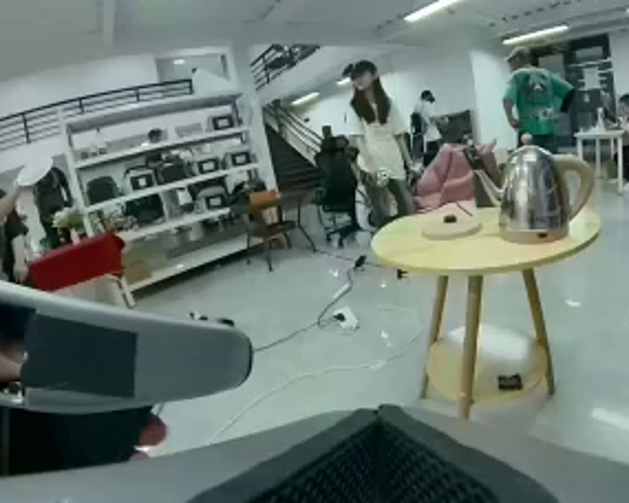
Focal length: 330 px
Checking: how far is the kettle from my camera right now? 1.9ft
